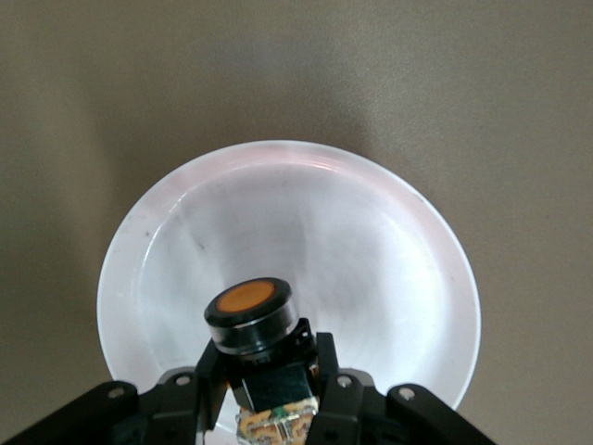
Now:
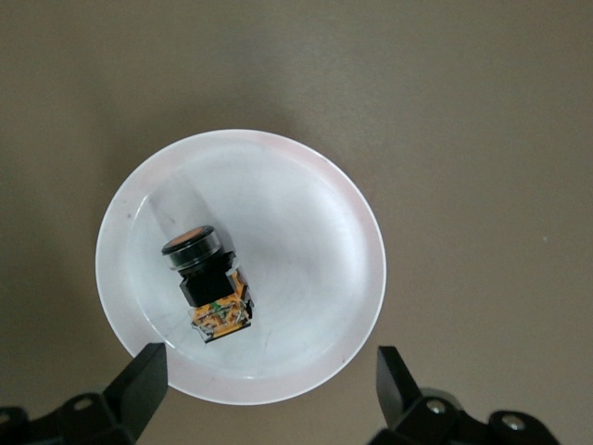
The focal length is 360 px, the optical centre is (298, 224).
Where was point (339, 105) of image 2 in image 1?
[443, 120]
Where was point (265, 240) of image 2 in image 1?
[316, 286]
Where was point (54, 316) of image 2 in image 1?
[47, 339]
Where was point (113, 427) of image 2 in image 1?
on the gripper
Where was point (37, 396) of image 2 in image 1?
[20, 427]
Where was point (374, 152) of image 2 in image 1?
[481, 189]
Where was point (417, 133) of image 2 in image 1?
[546, 169]
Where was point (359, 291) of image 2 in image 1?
[430, 368]
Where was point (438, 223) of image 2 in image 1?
[552, 294]
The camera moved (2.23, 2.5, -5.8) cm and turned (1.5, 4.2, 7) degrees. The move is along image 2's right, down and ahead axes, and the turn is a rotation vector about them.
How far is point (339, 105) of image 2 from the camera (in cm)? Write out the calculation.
In image 1: (443, 120)
Lens distortion: small
With the camera's turn undone = (443, 120) rotated by (-1.5, -4.2, -7) degrees = (400, 118)
Parallax in x = 400 - 339 = 61 px
Pixels from centre = 400 - 298 = 102 px
Depth = (focal length * move right - pixels from centre * move ahead) / parallax = (360 * 2.23 - 102 * (-5.8)) / 61 = (802.8 - (-591.6)) / 61 = 1394.4 / 61 = 22.9 cm
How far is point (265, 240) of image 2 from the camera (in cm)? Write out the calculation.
In image 1: (316, 286)
Lens distortion: small
With the camera's turn undone = (316, 286) rotated by (-1.5, -4.2, -7) degrees = (298, 295)
Parallax in y = 295 - 240 = 55 px
Pixels from centre = 295 - 224 = 71 px
Depth = (focal length * move down - pixels from centre * move ahead) / parallax = (360 * 2.5 - 71 * (-5.8)) / 55 = (900 - (-411.8)) / 55 = 1311.8 / 55 = 23.9 cm
